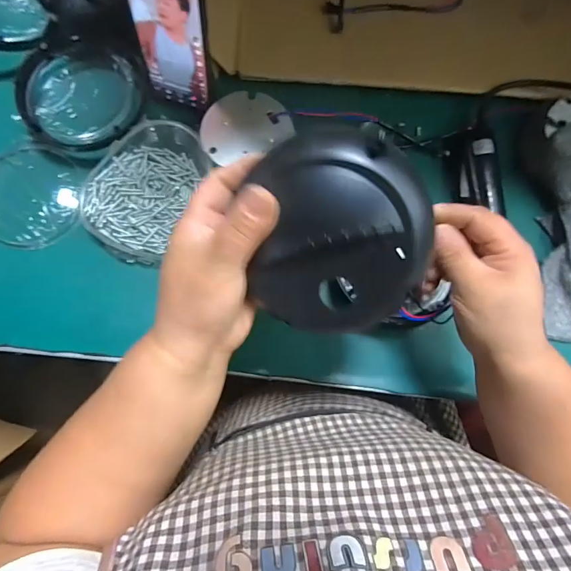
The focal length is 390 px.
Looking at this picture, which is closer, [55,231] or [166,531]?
[166,531]

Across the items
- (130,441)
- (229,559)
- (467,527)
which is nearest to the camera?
(229,559)

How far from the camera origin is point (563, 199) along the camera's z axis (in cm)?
42.4

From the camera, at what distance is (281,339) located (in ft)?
1.371

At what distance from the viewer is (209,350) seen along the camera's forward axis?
25.5 cm

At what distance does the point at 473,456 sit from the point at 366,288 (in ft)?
0.510

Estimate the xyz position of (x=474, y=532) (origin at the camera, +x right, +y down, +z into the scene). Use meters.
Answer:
(0.113, 0.148, 0.228)

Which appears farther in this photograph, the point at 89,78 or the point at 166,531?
the point at 89,78

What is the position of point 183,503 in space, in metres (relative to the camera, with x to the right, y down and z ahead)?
(-0.066, 0.142, 0.249)

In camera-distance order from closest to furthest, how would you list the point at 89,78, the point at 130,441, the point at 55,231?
the point at 130,441, the point at 55,231, the point at 89,78

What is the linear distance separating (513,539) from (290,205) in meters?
0.234

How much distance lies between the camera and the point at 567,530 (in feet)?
0.725

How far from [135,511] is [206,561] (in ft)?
0.275

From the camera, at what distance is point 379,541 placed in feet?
0.726

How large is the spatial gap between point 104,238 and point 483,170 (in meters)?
0.421

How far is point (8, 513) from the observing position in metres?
0.270

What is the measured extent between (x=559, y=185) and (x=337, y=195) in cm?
34.4

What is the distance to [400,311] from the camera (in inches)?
14.41

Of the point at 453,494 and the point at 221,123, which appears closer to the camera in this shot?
the point at 453,494

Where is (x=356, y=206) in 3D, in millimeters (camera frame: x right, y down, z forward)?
(40, -44, 217)

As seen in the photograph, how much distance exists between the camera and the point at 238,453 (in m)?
0.303

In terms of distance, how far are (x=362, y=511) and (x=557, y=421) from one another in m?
0.162

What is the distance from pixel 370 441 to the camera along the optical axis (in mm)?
301
